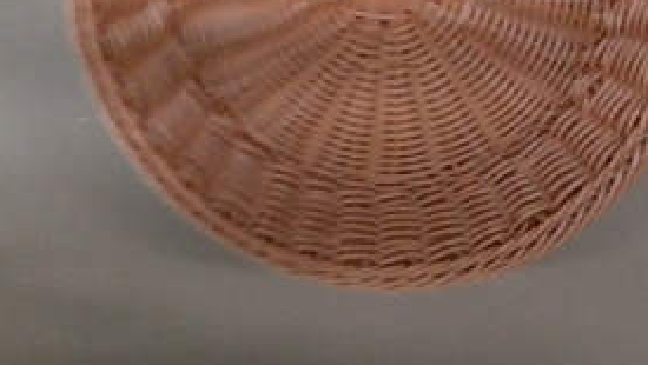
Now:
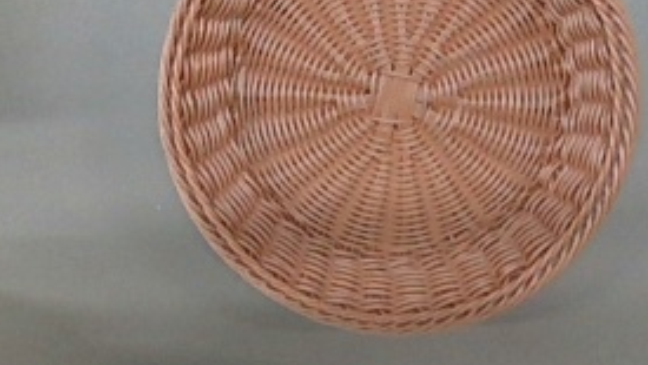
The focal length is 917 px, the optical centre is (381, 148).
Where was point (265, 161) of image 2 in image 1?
[214, 66]
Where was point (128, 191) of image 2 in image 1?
[44, 100]
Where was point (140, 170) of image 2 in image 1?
[57, 73]
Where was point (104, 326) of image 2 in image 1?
[25, 262]
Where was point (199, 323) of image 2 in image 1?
[140, 262]
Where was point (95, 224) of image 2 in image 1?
[5, 141]
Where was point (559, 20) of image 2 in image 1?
out of view
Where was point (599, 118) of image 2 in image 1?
out of view
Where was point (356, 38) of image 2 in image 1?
out of view
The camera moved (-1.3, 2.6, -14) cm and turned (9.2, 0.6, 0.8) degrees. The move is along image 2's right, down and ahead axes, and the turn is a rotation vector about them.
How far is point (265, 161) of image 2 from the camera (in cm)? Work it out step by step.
Match in image 1: (214, 66)
Lens distortion: small
Corrected for the turn = (214, 66) rotated by (-9.2, -0.6, -0.8) degrees = (204, 216)
Shift in x = 204 - 265 = -61 px
Pixels from centre = 204 - 381 = -177 px
Depth = (focal length × move right - pixels from centre × move ahead) / shift = (917 × (-1.3) - (-177) × (-14)) / (-61) = (-1192.1 - 2478) / (-61) = -3670.1 / (-61) = 60.2 cm
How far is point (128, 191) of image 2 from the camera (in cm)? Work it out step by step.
Match in image 1: (44, 100)
Lens distortion: small
Corrected for the turn = (44, 100) rotated by (-9.2, -0.6, -0.8) degrees = (32, 253)
Shift in x = 32 - 128 = -96 px
Pixels from centre = 32 - 381 = -349 px
Depth = (focal length × move right - pixels from centre × move ahead) / shift = (917 × (-1.3) - (-349) × (-14)) / (-96) = (-1192.1 - 4886) / (-96) = -6078.1 / (-96) = 63.3 cm
